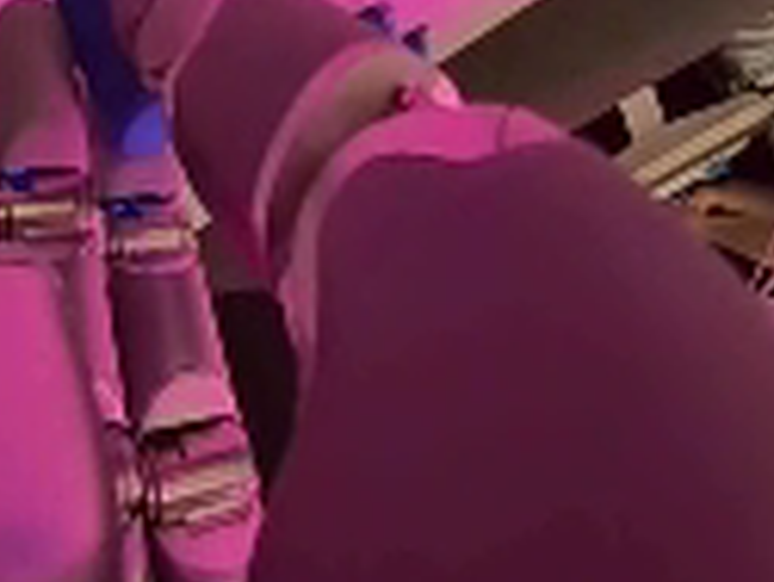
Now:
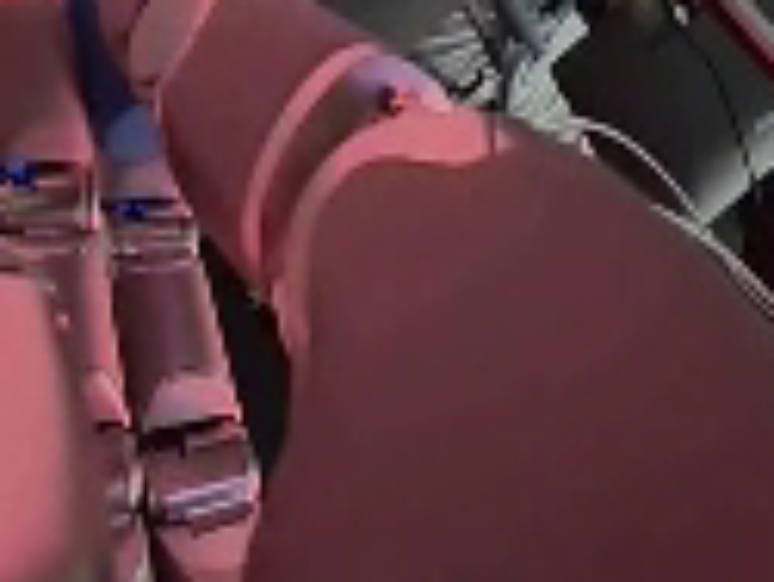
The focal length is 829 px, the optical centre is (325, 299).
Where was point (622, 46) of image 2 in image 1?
out of view
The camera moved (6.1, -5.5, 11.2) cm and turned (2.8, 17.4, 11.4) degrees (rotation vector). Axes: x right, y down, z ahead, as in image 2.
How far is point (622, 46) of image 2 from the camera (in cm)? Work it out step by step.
Same point in image 1: out of view, so can't triangulate
Depth by eye ≈ 151.9 cm
